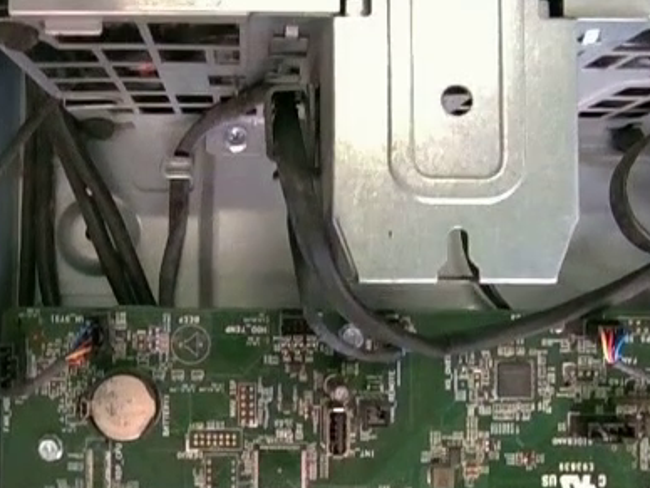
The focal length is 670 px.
- the spot at pixel [466, 208] observed depth: 13 centimetres
- the metal drive cage at pixel [456, 101] distance to camera: 14 centimetres
- farthest of the spot at pixel [168, 250] and the spot at pixel [436, 161]: the spot at pixel [168, 250]
- depth diff the spot at pixel [260, 361] - the spot at pixel [374, 37]: 7 centimetres
- the metal drive cage at pixel [456, 101] to the spot at pixel [374, 37] straight line: 2 centimetres
- the spot at pixel [277, 265] distance to camera: 22 centimetres
